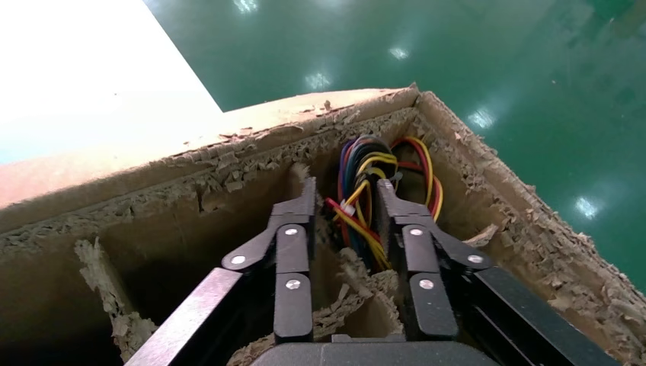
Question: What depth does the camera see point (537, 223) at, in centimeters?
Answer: 18.3 centimeters.

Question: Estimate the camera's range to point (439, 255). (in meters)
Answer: 0.109 meters.

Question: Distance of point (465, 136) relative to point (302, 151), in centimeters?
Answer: 10.2 centimeters.

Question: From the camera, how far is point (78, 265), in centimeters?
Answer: 14.8 centimeters.

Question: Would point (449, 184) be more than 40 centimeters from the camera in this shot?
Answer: No.

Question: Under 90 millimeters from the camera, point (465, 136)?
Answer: No.

